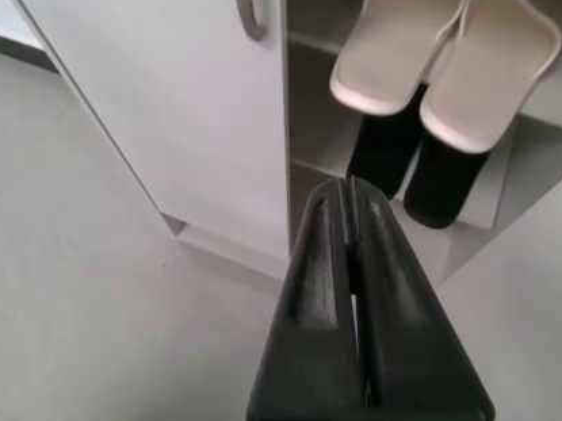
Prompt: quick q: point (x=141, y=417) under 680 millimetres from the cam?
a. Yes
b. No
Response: b

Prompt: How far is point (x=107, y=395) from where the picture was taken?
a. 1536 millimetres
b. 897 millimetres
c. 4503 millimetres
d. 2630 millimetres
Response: b

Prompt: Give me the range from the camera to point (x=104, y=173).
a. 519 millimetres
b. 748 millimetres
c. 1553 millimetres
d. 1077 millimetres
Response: d

